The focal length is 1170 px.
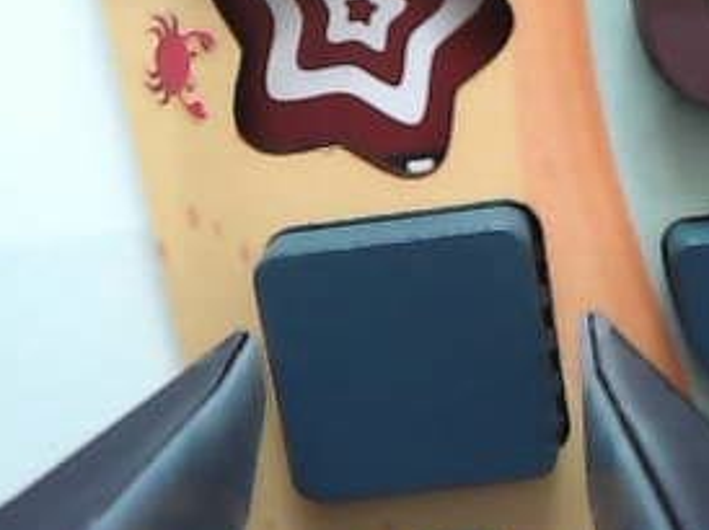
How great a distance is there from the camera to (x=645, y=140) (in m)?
0.137

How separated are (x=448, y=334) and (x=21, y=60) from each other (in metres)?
0.061

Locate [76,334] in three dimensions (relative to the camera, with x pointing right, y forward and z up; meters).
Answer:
(-0.035, 0.156, -0.009)

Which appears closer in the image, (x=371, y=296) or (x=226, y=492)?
(x=226, y=492)

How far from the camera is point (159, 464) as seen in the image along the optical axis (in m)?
0.087

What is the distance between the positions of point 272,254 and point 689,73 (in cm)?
5.2

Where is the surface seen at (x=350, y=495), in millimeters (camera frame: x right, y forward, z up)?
(0, 147, -28)

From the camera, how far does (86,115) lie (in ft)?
0.482

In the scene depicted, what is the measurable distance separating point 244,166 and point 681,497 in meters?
0.084

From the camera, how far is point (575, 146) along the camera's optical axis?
0.138m

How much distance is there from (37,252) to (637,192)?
0.075 metres

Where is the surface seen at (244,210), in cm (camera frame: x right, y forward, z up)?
(-1.3, 14.7, 0.7)

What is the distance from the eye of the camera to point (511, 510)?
0.513 ft

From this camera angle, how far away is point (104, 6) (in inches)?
5.52

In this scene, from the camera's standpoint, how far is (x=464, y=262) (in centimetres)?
13.5

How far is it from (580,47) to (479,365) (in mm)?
39

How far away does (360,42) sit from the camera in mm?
142

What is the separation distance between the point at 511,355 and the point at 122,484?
2.54 inches

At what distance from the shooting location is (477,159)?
5.53 inches

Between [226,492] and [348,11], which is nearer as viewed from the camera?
[226,492]
